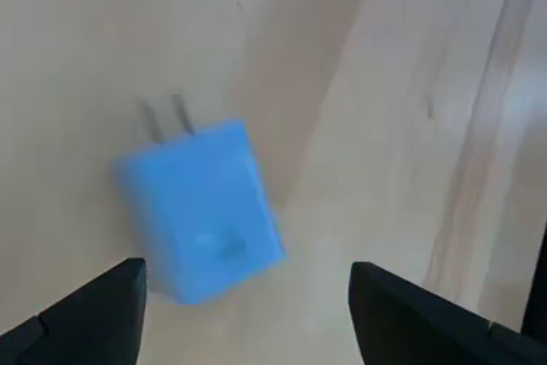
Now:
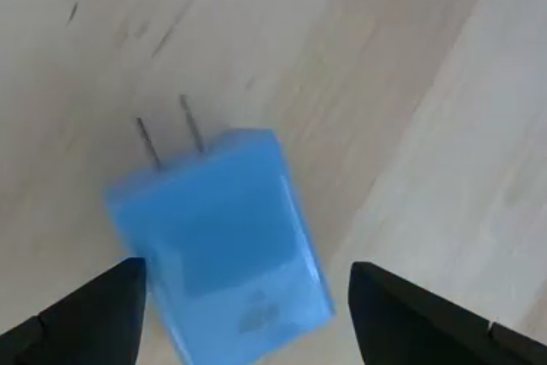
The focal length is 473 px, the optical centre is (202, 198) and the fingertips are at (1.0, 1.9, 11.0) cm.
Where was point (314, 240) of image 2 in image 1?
[268, 197]
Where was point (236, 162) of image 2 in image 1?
[214, 140]
